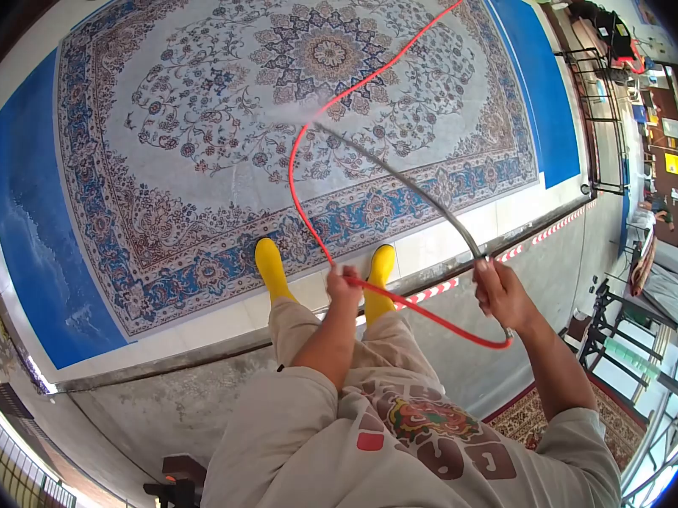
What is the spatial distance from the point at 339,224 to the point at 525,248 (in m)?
1.47

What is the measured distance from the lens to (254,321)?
119.6 centimetres

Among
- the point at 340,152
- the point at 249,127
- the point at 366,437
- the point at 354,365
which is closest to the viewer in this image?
the point at 366,437

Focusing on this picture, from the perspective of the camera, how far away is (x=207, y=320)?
1125 millimetres

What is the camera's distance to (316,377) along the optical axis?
1.133 feet

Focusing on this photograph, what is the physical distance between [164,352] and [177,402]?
40.2cm

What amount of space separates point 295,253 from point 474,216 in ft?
3.57

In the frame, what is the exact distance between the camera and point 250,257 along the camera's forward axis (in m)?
1.11

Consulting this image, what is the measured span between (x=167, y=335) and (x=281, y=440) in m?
1.25

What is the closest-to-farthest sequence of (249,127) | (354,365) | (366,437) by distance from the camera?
1. (366,437)
2. (354,365)
3. (249,127)

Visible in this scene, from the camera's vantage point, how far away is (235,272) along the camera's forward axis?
3.613 feet

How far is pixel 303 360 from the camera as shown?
407mm

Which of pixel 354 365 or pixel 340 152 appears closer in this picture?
pixel 354 365

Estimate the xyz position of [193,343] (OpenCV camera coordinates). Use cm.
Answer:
(-73.2, 45.0, 112.3)

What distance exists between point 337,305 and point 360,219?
72.8 cm

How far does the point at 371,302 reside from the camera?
3.567 ft

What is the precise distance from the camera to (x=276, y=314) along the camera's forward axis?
77.0cm

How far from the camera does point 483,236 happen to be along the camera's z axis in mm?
1489

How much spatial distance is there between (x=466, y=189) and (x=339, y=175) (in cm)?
77.0

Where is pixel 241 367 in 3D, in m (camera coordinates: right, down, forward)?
(-0.503, 0.589, 1.199)

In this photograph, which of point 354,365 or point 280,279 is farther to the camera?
point 280,279

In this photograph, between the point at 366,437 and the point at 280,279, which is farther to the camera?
the point at 280,279

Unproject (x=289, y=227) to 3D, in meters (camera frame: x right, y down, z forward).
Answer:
(-0.215, -0.116, 1.125)
